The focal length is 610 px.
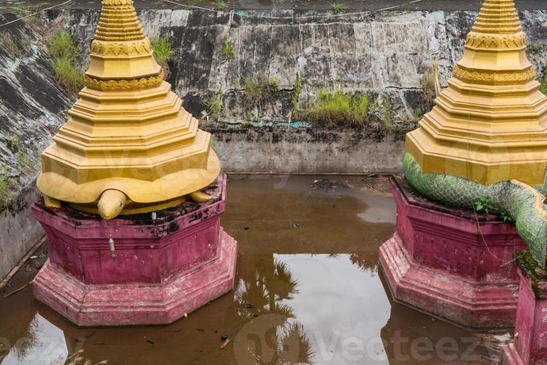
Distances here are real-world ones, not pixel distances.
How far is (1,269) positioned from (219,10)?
332 inches

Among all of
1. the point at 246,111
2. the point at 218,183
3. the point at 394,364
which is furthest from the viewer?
the point at 246,111

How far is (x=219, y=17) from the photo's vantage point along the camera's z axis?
1467 cm

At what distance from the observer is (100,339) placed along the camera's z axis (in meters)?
7.70

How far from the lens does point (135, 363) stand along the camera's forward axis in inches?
285

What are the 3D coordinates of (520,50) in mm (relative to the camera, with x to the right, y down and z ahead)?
(3185, -1700, 7606)

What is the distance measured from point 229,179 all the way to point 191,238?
4.68 m

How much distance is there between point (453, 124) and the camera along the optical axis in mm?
7736

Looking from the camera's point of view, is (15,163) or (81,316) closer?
(81,316)

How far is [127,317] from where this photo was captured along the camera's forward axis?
7848 millimetres

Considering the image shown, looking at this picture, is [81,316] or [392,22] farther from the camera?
[392,22]

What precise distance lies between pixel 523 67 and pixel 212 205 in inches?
174

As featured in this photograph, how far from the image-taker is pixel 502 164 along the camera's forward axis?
7279mm

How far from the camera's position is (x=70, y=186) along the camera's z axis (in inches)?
305

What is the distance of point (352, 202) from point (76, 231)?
5.46m

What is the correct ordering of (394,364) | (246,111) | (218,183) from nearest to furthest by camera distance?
(394,364), (218,183), (246,111)

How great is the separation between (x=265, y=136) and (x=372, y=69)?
289cm

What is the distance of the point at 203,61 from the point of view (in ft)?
45.6

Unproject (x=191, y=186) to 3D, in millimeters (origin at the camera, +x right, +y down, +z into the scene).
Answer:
(-1050, 58, 8011)

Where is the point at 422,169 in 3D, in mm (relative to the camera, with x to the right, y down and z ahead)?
(1982, -174, 7925)

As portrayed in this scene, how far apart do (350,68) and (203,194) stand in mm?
6375

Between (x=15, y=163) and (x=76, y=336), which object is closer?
(x=76, y=336)

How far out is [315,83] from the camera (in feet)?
43.5
